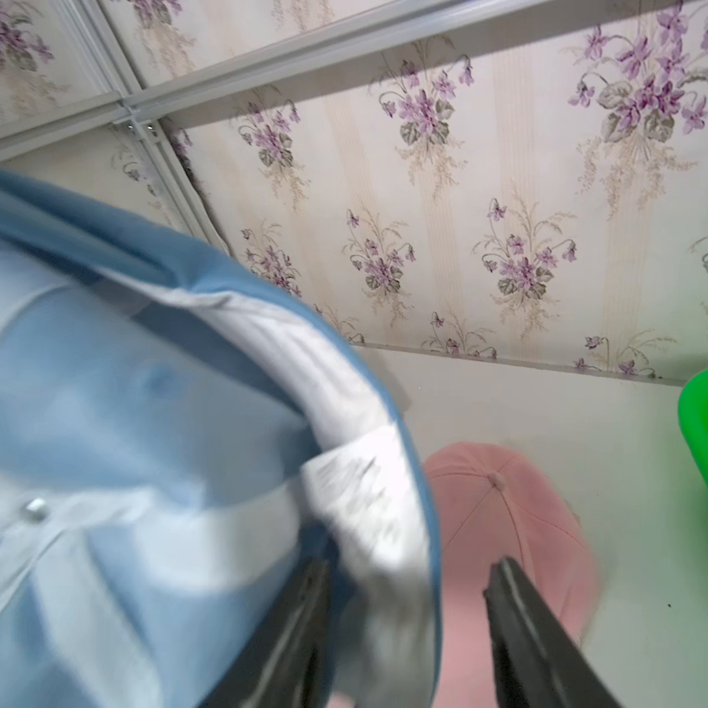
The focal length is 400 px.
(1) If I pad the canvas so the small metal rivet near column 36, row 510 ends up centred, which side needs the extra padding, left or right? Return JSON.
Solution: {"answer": "left"}
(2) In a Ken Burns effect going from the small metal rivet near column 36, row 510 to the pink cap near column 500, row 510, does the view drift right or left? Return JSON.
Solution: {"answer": "right"}
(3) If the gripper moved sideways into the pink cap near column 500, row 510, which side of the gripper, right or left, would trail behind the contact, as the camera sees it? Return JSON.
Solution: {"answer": "left"}
